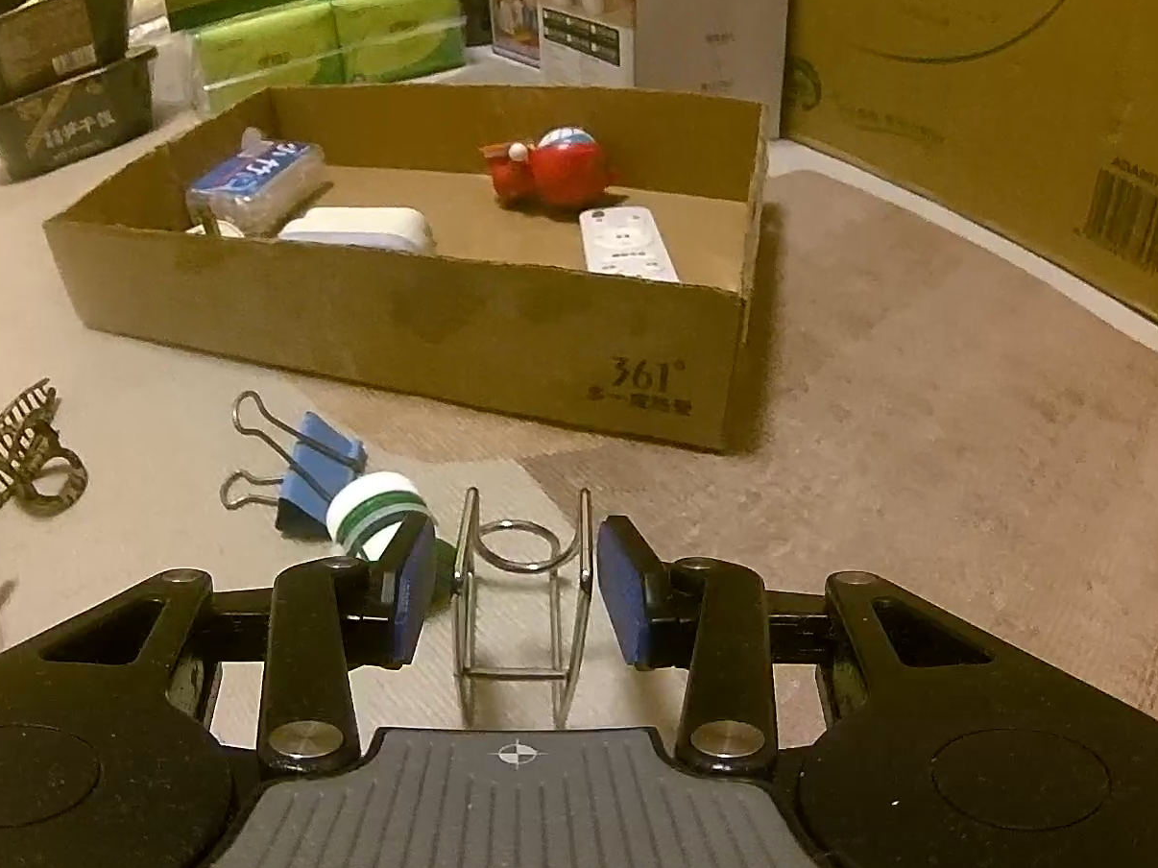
What's the depth of the white remote in this frame (millimeters)? 340
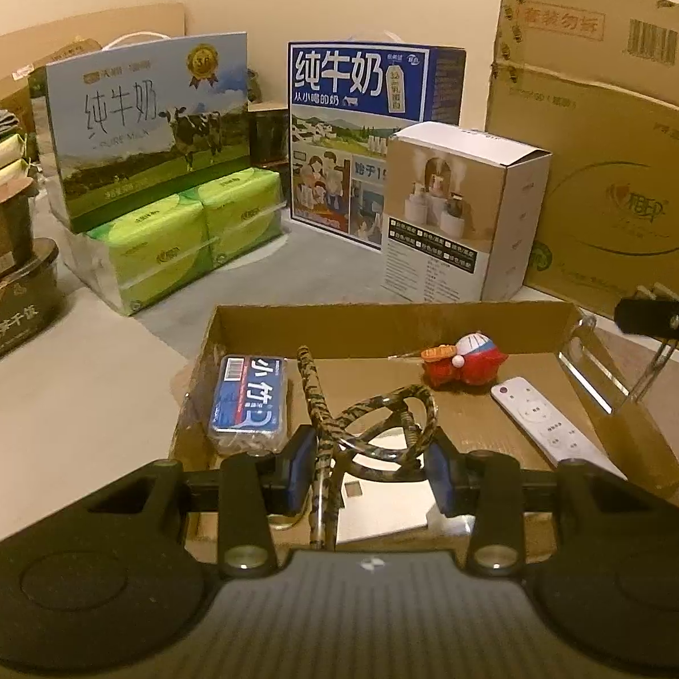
What's the depth of the red toy in this frame (millimeters)? 349
